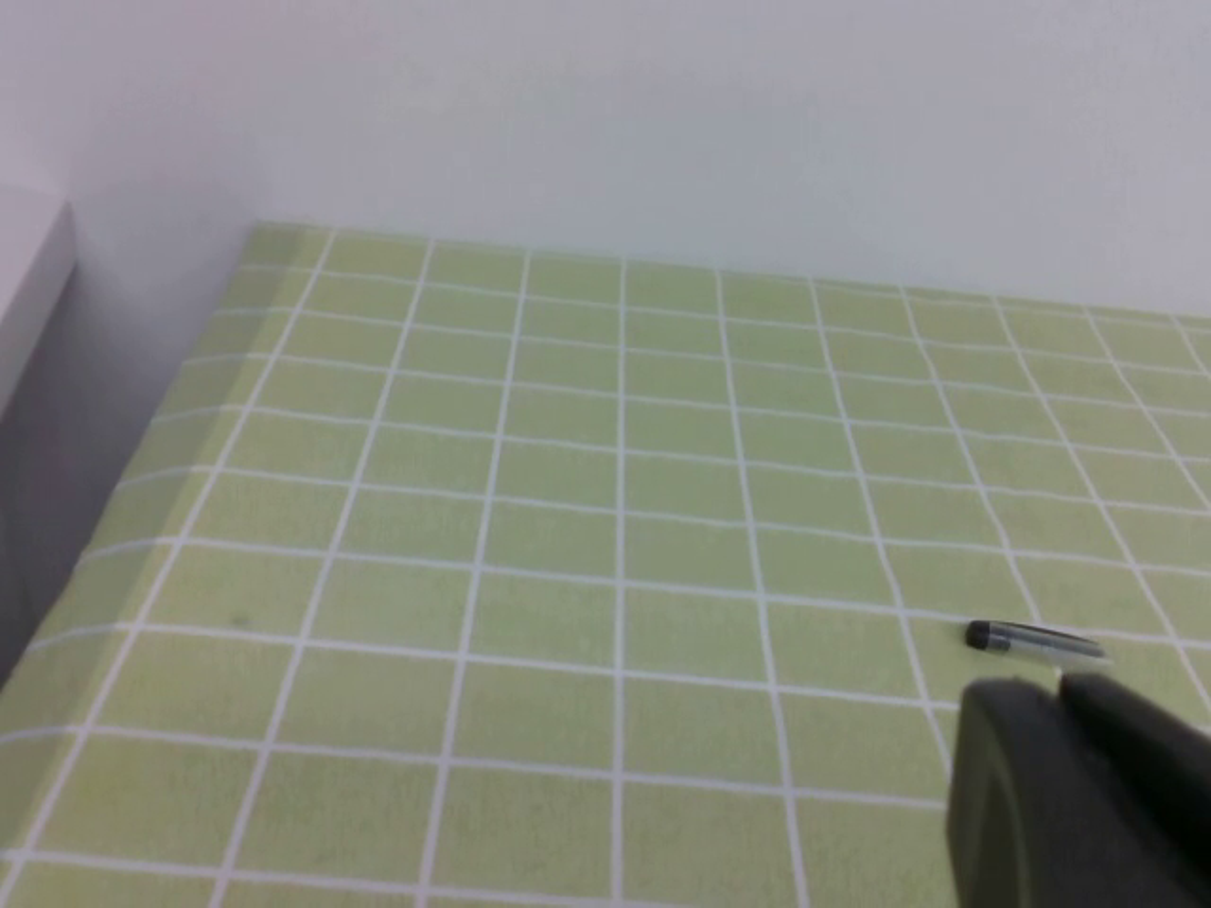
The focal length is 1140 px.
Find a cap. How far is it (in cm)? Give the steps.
Location: (1032, 638)
Edge pixels: (965, 632), (1104, 653)
Apparent size = sqrt((1104 - 965)^2 + (653 - 632)^2) = 141 px
Physical size ≈ 5.0 cm
Distance from the camera = focal length * physical size / apparent size = 1140 * 5.0 / 141 = 40.4 cm
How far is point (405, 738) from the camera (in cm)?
33.8
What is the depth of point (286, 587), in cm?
38.3
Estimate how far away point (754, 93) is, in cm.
54.3
